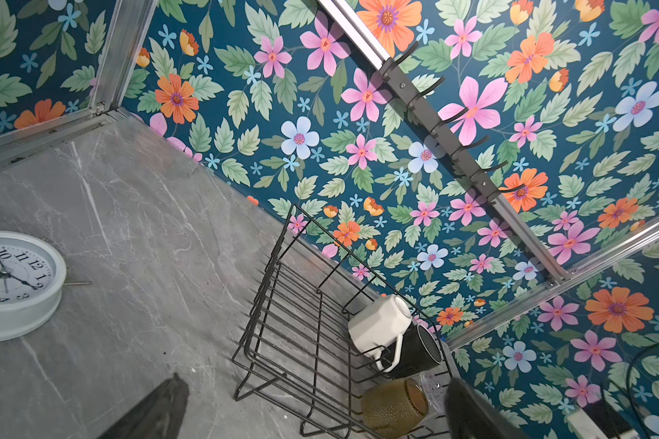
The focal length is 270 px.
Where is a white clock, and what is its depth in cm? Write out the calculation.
Pixel: (5, 267)
Edges: (7, 232), (7, 339)
Size in the image = 339 - 232 = 107 px
Physical size ~ 9.2 cm
Distance = focal length * physical size / size in the image = 270 * 9.2 / 107 = 23.2 cm
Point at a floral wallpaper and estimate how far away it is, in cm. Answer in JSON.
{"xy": [24, 48], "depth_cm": 36.0}
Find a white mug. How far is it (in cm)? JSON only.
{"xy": [379, 324], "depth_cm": 50.2}
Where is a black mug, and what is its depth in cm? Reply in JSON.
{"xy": [419, 354], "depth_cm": 51.1}
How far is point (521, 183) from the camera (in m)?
0.660
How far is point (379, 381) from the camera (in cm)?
56.2
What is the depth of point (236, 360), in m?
0.378
